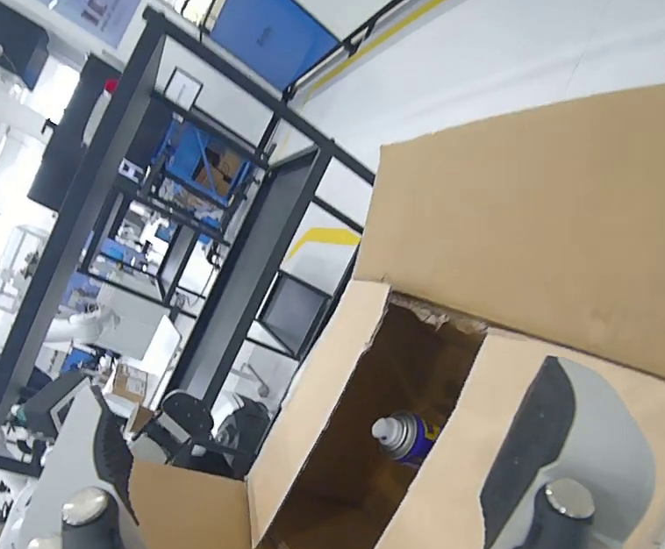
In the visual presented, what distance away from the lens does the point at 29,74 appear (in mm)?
3087

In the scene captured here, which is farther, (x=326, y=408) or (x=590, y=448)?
(x=326, y=408)

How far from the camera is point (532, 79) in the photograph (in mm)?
1689

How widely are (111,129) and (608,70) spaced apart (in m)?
1.501

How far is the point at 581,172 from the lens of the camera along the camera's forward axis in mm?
216

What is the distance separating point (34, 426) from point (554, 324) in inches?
17.44

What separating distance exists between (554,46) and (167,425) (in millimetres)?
1928

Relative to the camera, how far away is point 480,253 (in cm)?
26.6

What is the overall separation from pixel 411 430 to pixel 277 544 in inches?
5.76

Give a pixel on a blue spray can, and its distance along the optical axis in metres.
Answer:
(404,438), 0.320 metres

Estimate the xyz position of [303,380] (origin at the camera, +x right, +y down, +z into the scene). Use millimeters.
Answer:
(-29, 104, 393)

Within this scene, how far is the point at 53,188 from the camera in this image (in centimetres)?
252.0

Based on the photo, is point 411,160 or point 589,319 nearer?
point 589,319

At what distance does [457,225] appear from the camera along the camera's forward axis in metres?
0.289

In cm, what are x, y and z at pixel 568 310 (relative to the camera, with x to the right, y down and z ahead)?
(11.5, 1.9, 20.3)

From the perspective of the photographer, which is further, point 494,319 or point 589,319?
point 494,319

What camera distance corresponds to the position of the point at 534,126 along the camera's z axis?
24.8 cm

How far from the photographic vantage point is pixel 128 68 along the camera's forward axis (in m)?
0.692
